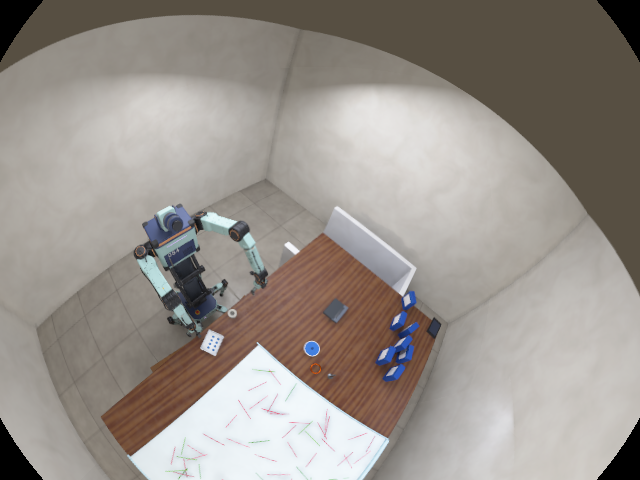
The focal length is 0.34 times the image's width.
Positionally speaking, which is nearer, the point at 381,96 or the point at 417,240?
the point at 381,96

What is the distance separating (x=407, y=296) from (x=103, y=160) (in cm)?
321.0

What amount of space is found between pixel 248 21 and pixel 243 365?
315.8 cm

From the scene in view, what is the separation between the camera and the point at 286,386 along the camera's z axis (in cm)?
126.2

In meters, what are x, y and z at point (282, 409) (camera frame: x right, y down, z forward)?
(-0.249, 1.123, 1.148)

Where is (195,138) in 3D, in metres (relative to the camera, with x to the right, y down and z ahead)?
(-1.448, -1.180, 2.096)

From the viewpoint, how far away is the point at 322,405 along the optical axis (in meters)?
1.231

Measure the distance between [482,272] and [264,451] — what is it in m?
2.889

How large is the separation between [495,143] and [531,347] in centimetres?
191.1

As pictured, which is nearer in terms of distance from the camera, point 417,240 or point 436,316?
point 417,240

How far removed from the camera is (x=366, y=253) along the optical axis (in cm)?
286.1

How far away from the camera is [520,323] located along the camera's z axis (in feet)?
4.744

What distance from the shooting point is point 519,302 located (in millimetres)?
1650

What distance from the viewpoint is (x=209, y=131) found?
86.38 inches

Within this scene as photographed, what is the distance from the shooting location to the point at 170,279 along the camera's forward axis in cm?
218.7

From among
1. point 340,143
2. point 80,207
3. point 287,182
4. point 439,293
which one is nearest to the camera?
point 80,207

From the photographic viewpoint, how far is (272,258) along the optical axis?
282.7cm

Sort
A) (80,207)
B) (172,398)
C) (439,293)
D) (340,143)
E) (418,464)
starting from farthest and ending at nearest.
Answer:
(439,293) → (340,143) → (80,207) → (418,464) → (172,398)

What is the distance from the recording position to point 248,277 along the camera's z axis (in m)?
2.553

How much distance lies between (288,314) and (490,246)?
7.587 ft

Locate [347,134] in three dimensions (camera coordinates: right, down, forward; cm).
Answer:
(33.7, -129.2, 248.0)

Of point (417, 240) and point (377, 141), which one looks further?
point (417, 240)

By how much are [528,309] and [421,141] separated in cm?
210.7
